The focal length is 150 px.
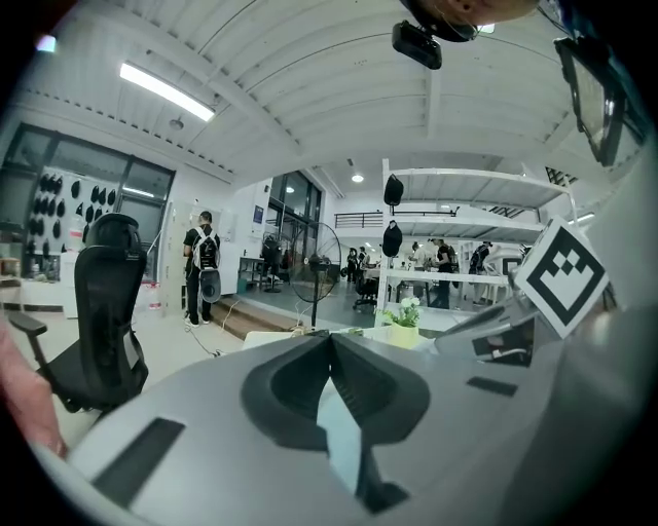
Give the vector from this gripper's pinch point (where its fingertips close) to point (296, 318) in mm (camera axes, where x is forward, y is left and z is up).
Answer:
(1970, 452, -792)

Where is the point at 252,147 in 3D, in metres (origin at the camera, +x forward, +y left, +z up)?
(2.145, 1.282, 1.895)

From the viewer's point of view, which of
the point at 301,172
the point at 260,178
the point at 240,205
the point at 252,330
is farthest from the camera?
the point at 301,172

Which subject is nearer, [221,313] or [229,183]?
[221,313]

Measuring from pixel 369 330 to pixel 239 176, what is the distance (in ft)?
12.54

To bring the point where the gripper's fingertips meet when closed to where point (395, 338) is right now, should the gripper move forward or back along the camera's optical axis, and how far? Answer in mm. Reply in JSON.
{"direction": "forward", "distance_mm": 405}

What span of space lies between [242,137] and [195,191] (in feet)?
4.58

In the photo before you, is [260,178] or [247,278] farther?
[247,278]

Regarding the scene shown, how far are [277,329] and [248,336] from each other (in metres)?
1.54

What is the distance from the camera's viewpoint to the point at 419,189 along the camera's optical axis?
137.5 centimetres

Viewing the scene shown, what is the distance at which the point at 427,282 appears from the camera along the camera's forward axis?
2.15 metres

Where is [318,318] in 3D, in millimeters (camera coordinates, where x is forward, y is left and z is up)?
(2050, 137, -826)

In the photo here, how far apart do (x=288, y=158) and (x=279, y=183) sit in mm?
2874

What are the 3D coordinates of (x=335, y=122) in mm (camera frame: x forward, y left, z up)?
(1656, -99, 1798)

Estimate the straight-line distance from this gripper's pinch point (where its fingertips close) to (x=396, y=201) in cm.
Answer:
126.0

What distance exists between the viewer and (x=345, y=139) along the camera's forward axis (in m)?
1.88

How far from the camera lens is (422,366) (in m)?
0.06

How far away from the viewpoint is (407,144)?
1627 millimetres

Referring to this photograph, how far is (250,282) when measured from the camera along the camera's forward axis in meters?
3.40

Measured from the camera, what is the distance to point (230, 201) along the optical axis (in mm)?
3042

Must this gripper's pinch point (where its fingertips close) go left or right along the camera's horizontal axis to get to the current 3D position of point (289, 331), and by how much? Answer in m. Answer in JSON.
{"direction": "left", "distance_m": 0.480}

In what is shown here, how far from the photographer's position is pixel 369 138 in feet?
5.82

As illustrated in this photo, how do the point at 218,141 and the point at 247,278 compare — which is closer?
the point at 218,141

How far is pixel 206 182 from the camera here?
96.78 inches

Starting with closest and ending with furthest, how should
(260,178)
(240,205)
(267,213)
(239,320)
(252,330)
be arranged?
1. (252,330)
2. (239,320)
3. (260,178)
4. (240,205)
5. (267,213)

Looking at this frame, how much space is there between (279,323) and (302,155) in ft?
8.29

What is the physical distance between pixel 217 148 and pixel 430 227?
3.43 m
